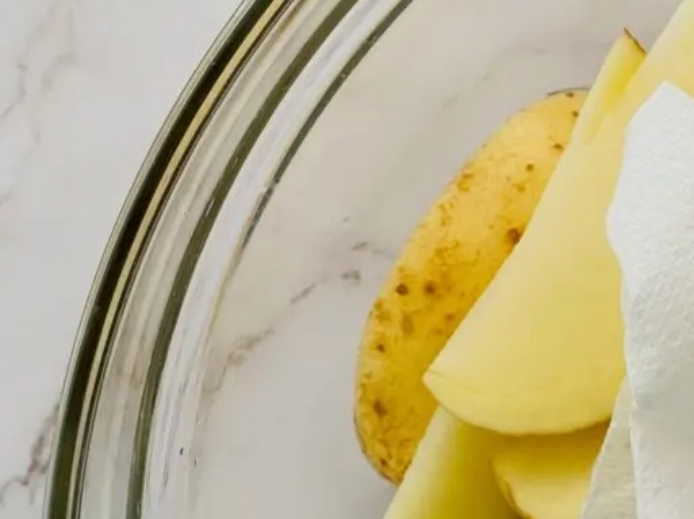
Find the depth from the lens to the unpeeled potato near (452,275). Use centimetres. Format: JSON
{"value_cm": 38.4}
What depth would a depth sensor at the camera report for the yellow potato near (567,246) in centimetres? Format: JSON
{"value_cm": 36.7}
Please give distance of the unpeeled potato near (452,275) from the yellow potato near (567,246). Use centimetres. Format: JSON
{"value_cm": 2.7}
